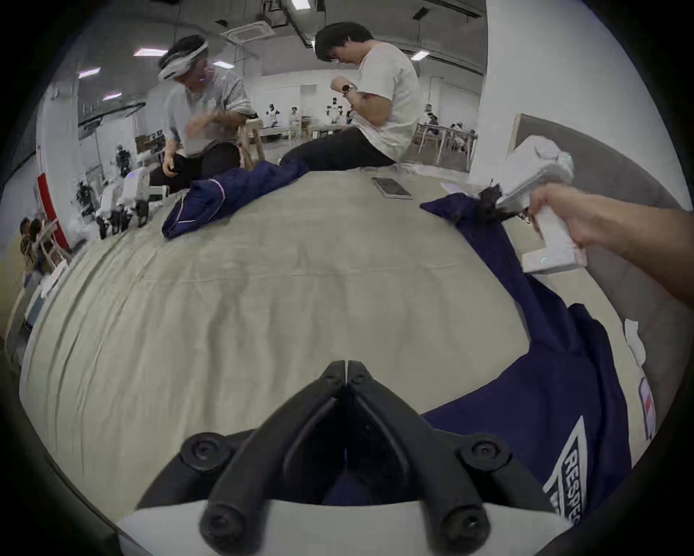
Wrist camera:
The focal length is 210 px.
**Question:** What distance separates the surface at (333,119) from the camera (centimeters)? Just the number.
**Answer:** 630

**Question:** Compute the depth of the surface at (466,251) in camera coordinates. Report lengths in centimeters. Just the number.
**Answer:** 32

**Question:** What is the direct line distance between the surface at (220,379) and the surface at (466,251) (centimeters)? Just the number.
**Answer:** 39

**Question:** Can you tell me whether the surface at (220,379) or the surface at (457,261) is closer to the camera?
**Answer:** surface at (220,379)

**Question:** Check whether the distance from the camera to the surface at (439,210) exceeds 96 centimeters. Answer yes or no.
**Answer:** no

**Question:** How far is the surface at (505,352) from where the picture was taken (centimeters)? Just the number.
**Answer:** 18

